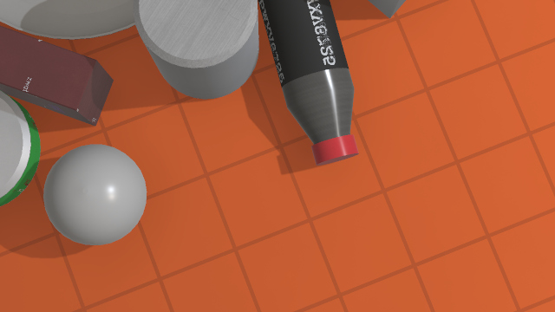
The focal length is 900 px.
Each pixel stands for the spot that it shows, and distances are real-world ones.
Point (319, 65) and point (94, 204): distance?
Approx. 17.0 cm.

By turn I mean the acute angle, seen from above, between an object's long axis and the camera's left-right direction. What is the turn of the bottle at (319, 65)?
Approx. 75 deg.

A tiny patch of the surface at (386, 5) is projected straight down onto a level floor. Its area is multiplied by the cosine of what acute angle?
Approx. 90 deg.

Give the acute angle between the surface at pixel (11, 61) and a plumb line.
Approx. 90 deg.

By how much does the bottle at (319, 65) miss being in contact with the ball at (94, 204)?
Approx. 10.7 cm.

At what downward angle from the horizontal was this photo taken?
Approx. 83 deg.

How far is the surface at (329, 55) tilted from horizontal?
Approx. 29 deg.

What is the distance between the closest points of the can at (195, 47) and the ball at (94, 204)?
Approx. 5.7 cm.

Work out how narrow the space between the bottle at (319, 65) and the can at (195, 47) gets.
Approx. 0.5 cm.

